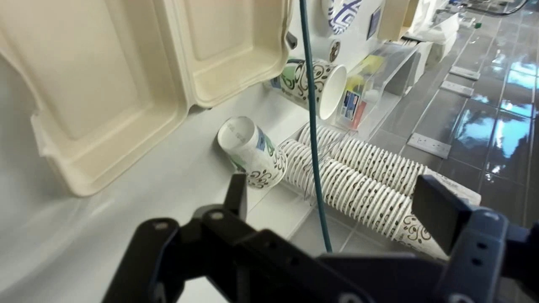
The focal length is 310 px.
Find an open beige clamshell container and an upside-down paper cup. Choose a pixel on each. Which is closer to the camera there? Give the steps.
Open beige clamshell container: at (113, 79), depth ~ 28.6 cm
Upside-down paper cup: at (254, 153), depth ~ 45.8 cm
Compare the depths: 28.6 < 45.8
Closer: open beige clamshell container
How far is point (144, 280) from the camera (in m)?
0.083
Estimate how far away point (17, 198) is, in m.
0.262
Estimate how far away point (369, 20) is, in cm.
81.3
